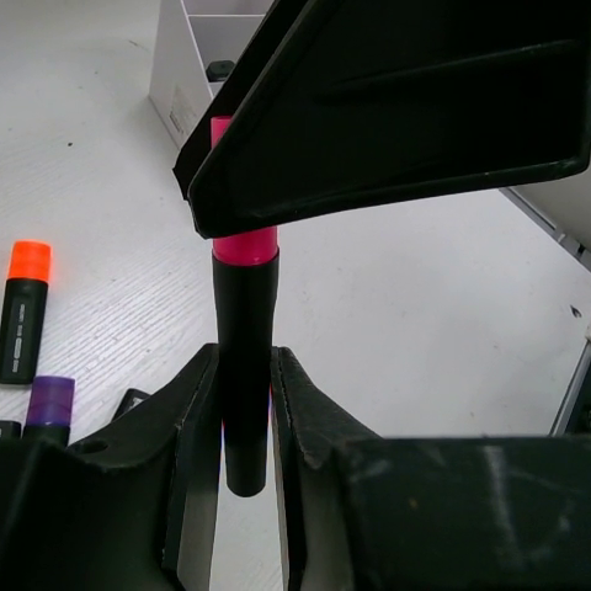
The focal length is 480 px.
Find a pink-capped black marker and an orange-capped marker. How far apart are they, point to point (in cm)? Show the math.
Pink-capped black marker: pixel (244, 257), depth ≈ 11.2 cm
Orange-capped marker: pixel (25, 286), depth ≈ 33.3 cm
Offset across the image ≈ 16.2 cm
Depth offset = 33.3 − 11.2 = 22.1 cm
Distance = √(offset across the image² + depth offset²) = √(16.2² + 22.1²) = 27.4 cm
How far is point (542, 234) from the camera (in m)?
0.612
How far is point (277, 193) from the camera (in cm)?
10.1
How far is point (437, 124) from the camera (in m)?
0.096
